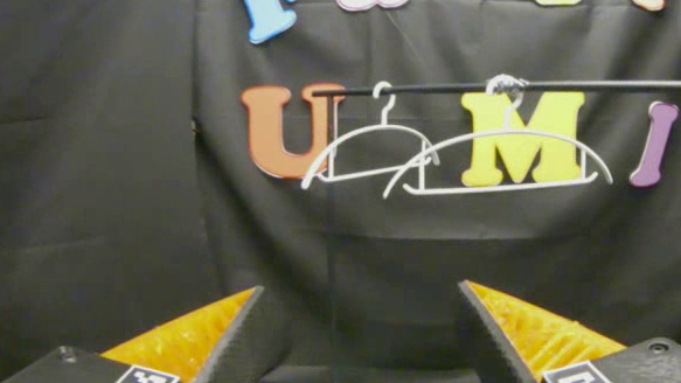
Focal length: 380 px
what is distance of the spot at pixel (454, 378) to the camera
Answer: Approx. 109.2 centimeters
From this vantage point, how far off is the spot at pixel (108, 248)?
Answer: Approx. 82.7 centimeters
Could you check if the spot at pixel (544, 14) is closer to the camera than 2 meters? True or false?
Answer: True
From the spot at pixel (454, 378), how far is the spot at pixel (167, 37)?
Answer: Approx. 153.1 centimeters
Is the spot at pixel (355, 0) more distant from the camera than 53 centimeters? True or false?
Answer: True
